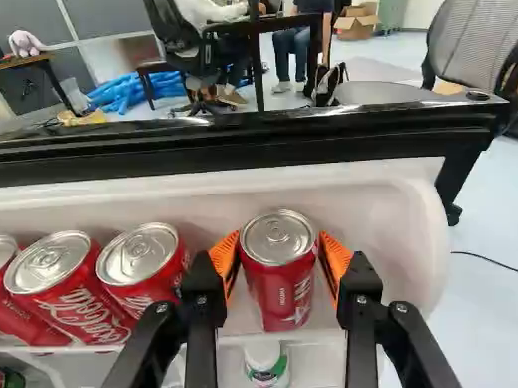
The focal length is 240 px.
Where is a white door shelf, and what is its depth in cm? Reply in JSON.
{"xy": [405, 225], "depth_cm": 17.9}
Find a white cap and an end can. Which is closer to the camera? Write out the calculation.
White cap: at (267, 362), depth ≈ 25.9 cm
End can: at (279, 274), depth ≈ 15.7 cm
Comparison: 15.7 < 25.9
Answer: end can
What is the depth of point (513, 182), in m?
1.358
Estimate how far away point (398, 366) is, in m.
0.116
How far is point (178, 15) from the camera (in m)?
1.707
